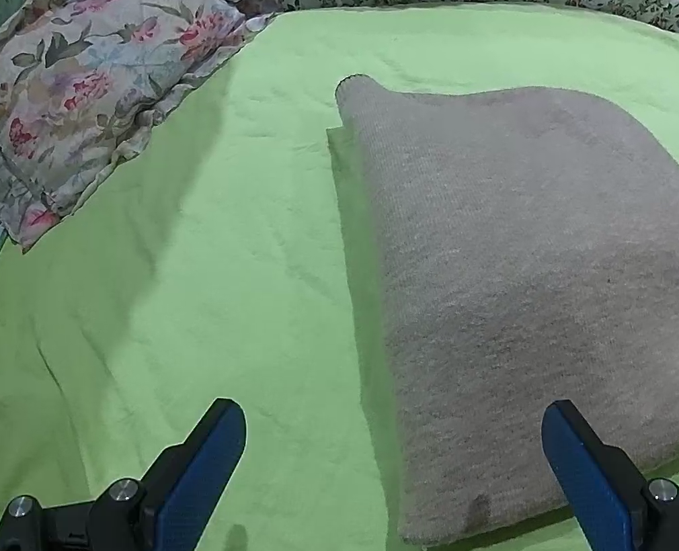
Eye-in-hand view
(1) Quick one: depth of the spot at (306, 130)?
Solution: 36.8 cm.
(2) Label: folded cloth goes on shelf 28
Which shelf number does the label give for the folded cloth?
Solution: The label says the folded cloth goes on shelf 28.
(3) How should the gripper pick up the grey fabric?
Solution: Pinch it gently by an edge or corner and lift slowly so it keeps its folded shape.
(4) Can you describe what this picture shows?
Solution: A folded grey cloth lies on a light green sheet, with floral fabric in the upper left corner and two blue and black gripper fingers at the bottom.
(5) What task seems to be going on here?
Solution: Folding or handling cloth
